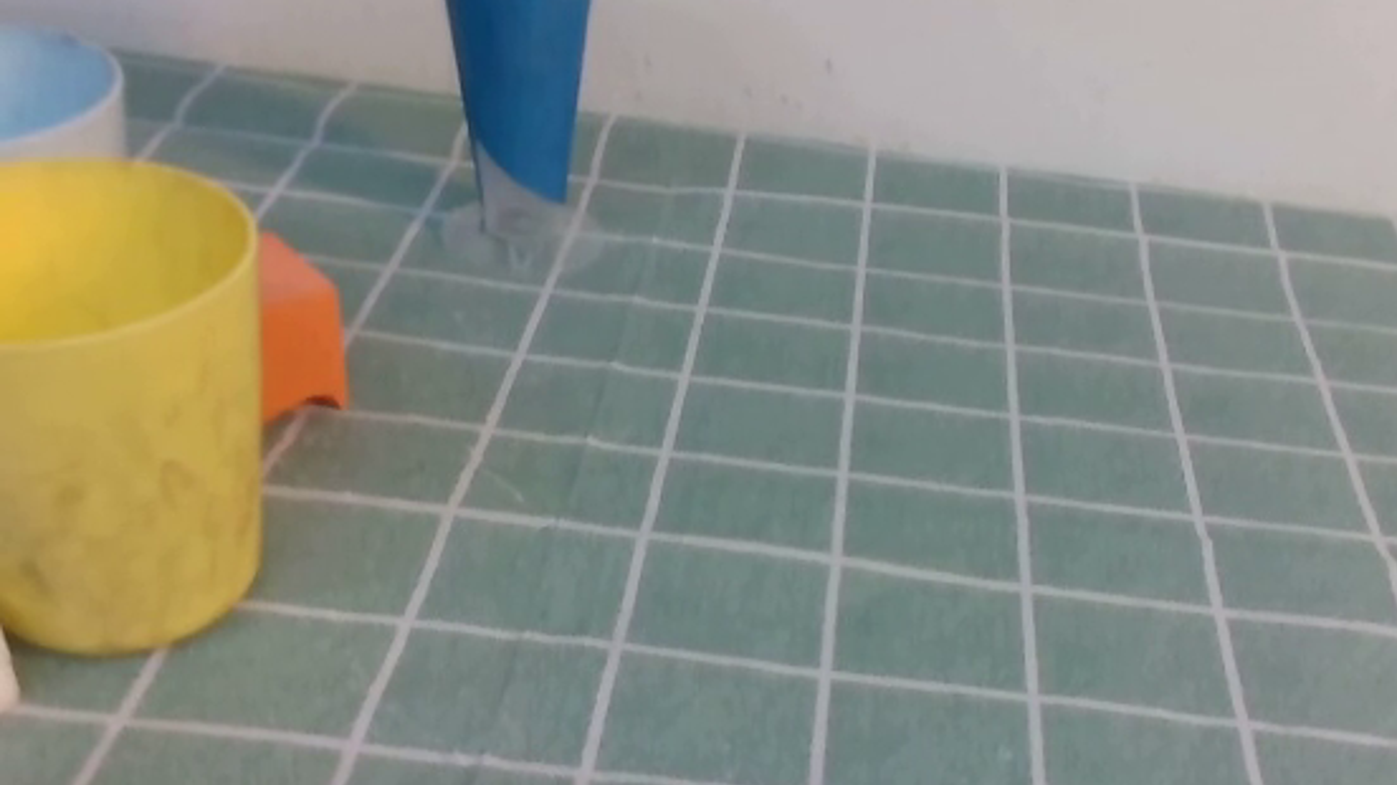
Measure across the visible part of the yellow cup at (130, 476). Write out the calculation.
Actual size ~ 10.6 cm
Opposite edges: (130, 163), (130, 649)
Apparent size = 649 - 163 = 486 px
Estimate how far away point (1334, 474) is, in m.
0.443
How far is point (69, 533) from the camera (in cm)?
31.0
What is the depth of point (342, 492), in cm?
38.9
